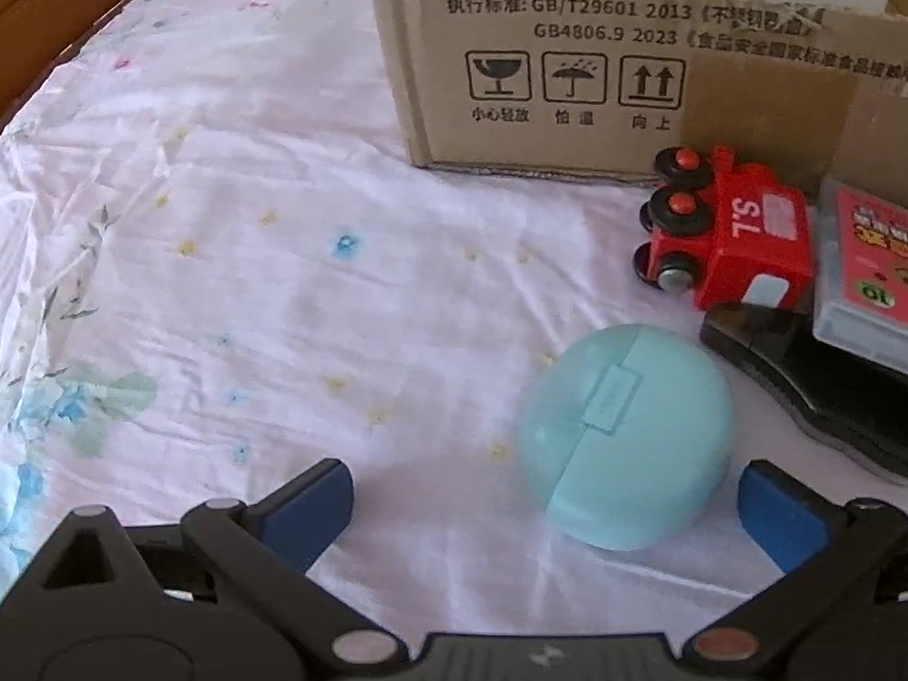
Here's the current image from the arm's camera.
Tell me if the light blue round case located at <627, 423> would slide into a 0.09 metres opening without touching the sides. Yes
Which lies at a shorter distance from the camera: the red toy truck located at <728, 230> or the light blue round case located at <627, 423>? Closer: the light blue round case
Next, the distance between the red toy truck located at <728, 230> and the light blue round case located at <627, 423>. roughly 6.4 centimetres
